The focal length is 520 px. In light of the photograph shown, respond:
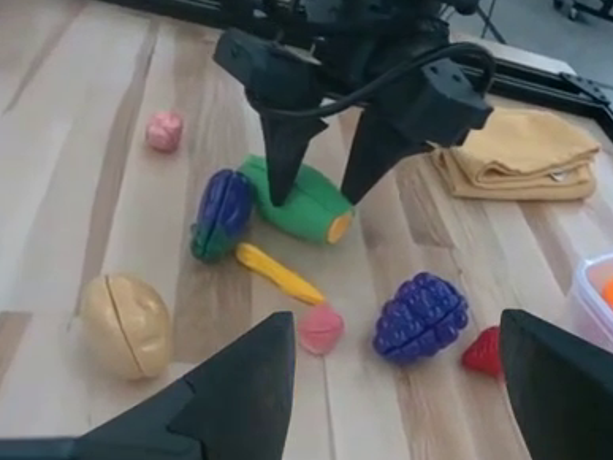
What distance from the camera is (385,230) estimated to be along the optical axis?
41.3 centimetres

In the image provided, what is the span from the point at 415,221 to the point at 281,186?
14.2 cm

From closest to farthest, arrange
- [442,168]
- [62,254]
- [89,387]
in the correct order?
[89,387] → [62,254] → [442,168]

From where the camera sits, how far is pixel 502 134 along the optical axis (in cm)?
52.8

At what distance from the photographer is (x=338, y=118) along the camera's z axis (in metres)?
0.514

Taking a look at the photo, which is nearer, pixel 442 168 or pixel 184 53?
pixel 442 168

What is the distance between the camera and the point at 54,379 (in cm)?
26.7

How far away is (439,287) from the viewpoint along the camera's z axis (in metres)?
0.317

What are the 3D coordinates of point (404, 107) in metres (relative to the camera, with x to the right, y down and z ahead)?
(0.057, -0.071, 0.296)

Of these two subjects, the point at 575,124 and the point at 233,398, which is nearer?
the point at 233,398

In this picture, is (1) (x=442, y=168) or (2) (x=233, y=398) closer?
(2) (x=233, y=398)

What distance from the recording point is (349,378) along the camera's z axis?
0.310m

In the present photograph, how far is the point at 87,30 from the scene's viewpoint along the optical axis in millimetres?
500

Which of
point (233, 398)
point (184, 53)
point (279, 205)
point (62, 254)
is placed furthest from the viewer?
point (184, 53)

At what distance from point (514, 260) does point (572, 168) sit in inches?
6.09

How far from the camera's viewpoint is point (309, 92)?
0.285 meters

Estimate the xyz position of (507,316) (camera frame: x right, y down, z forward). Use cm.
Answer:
(4.1, 1.8, 10.1)

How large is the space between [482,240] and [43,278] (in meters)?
0.331

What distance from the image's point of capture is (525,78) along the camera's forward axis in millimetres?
698

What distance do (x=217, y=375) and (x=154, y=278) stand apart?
262mm

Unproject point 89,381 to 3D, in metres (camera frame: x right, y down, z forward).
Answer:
(-0.110, 0.077, 0.271)

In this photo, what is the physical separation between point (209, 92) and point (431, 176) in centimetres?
22.0

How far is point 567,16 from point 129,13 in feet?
14.893
